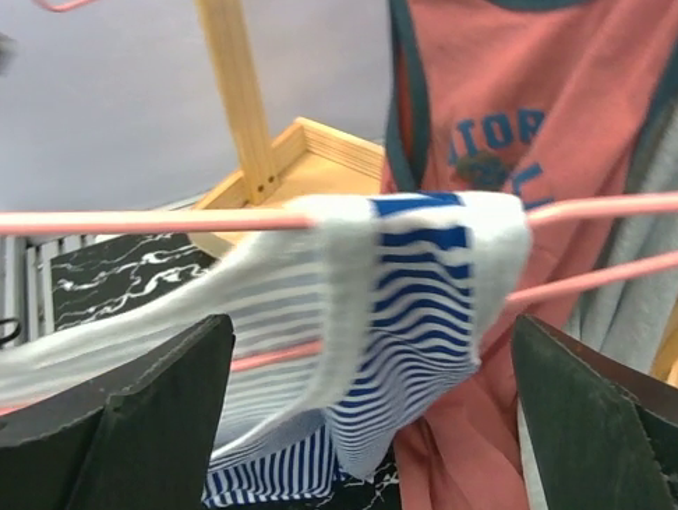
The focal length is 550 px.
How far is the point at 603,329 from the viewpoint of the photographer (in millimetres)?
403

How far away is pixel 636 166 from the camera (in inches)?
12.47

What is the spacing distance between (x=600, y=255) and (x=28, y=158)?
689mm

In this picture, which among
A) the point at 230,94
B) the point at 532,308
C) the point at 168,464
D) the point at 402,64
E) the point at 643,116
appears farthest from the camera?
the point at 230,94

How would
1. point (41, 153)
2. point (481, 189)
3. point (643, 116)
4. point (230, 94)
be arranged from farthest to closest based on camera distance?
point (41, 153)
point (230, 94)
point (481, 189)
point (643, 116)

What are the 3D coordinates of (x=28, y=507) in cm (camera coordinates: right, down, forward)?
(-3.4, 2.8, 6.2)

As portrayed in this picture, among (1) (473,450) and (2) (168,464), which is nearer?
(2) (168,464)

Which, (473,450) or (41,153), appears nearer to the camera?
(473,450)

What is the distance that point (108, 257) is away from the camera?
0.720 meters

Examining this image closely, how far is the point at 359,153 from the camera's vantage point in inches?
29.82

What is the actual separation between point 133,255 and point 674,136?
2.048 feet

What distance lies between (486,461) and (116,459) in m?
0.399

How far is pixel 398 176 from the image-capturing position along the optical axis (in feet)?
1.469

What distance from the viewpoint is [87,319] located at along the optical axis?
65.8 centimetres

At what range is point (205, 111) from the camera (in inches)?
30.05

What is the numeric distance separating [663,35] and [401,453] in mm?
359

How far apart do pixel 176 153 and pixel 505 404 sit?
0.570 m

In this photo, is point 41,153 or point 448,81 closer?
point 448,81

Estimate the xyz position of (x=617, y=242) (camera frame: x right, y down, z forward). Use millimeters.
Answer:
(183, -8, 345)

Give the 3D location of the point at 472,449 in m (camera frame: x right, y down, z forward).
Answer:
(0.105, 0.153, 0.423)

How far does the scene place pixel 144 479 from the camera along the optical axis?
0.295 ft

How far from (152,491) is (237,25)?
574 mm

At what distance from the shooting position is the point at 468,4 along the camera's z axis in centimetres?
36.6
